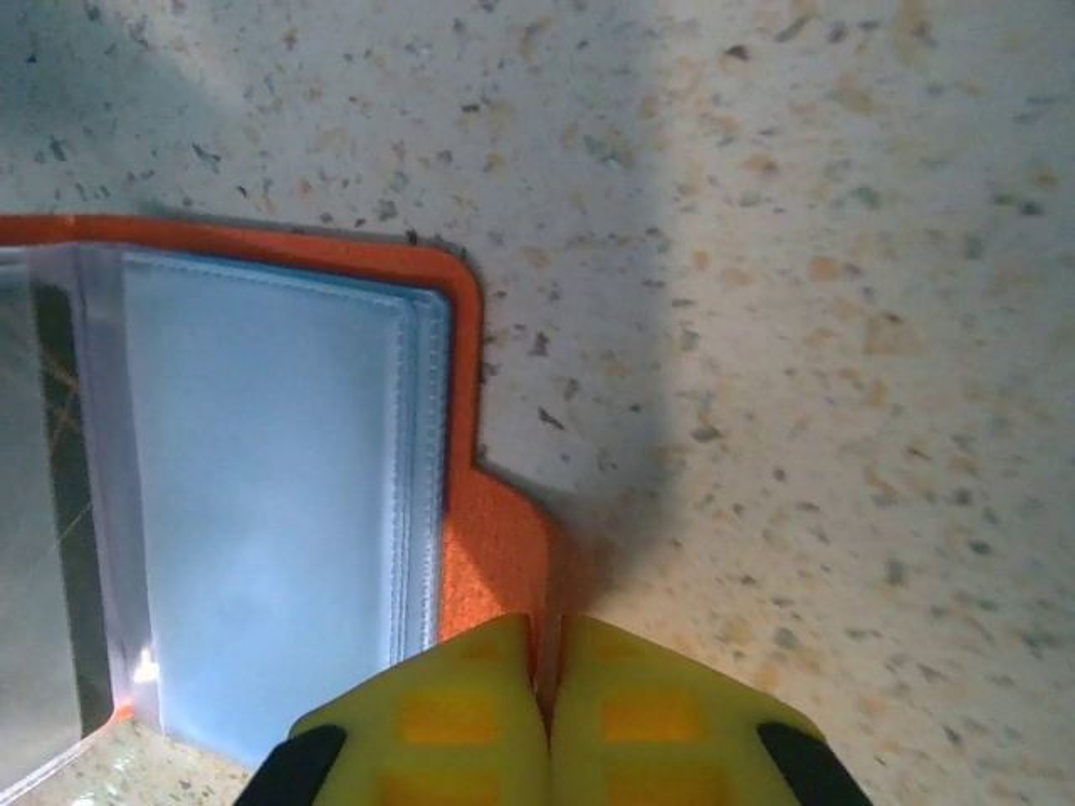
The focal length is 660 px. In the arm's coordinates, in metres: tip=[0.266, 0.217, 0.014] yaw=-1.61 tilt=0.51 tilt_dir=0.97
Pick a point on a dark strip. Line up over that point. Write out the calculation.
Dark strip: pixel (73, 479)
Spot straight below the gripper: (561, 639)
Error right in the image ≈ -0.086 m
Error up in the image ≈ 0.019 m
Image right, in the arm's axes = (cos(yaw), sin(yaw)) = (cos(-1.61), sin(-1.61)) = (-0.039, -0.999)
Image up, in the arm's axes = (-sin(yaw), cos(yaw)) = (0.999, -0.039)
Move = error right · image right + error up · image up = -0.086 · (-0.039, -0.999) + 0.019 · (0.999, -0.039) = (0.022, 0.085) m
Goal = tip + move = (0.266, 0.217) + (0.022, 0.085) = (0.288, 0.302) m
Length of the move = √(0.022² + 0.085²) = 0.088 m
Already lined up (within 0.02 m)? 0.088 ≥ 0.02, so no
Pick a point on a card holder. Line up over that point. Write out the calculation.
Card holder: pixel (252, 237)
Spot straight below the gripper: (561, 639)
Error right in the image ≈ -0.052 m
Error up in the image ≈ 0.059 m
Image right, in the arm's axes = (cos(yaw), sin(yaw)) = (cos(-1.61), sin(-1.61)) = (-0.039, -0.999)
Image up, in the arm's axes = (-sin(yaw), cos(yaw)) = (0.999, -0.039)
Move = error right · image right + error up · image up = -0.052 · (-0.039, -0.999) + 0.059 · (0.999, -0.039) = (0.061, 0.050) m
Goal = tip + move = (0.266, 0.217) + (0.061, 0.050) = (0.327, 0.267) m
Length of the move = √(0.061² + 0.050²) = 0.079 m
Already lined up (within 0.02 m)? 0.079 ≥ 0.02, so no
